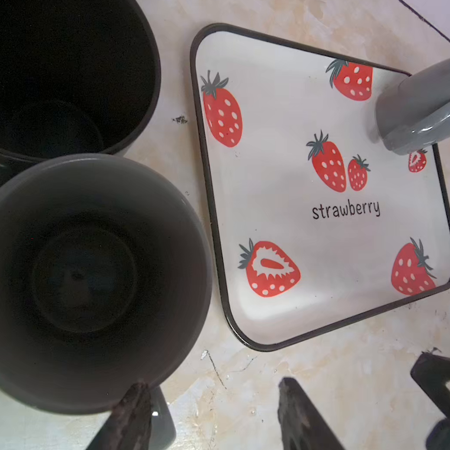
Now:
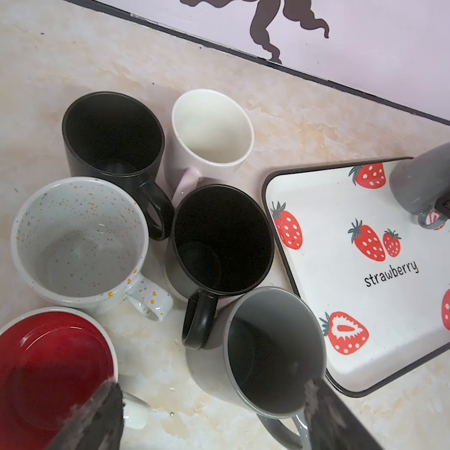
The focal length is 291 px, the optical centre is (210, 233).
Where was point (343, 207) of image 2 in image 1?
[309, 112]
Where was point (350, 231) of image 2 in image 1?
[310, 144]
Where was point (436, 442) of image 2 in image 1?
[355, 406]
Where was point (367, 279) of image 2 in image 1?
[316, 209]
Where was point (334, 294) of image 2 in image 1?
[268, 219]
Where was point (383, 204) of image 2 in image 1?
[360, 124]
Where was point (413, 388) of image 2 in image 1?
[344, 346]
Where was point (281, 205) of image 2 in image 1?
[221, 79]
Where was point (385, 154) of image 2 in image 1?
[377, 59]
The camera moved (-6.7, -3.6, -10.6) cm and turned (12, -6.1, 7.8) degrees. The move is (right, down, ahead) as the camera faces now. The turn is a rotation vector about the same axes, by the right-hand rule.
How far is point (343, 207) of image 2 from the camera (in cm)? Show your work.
In image 1: (309, 112)
Lens distortion: small, but non-square pixels can throw off triangulation
Depth ≈ 42.3 cm
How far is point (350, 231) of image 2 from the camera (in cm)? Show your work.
In image 1: (310, 144)
Lens distortion: small, but non-square pixels can throw off triangulation
Depth ≈ 41.1 cm
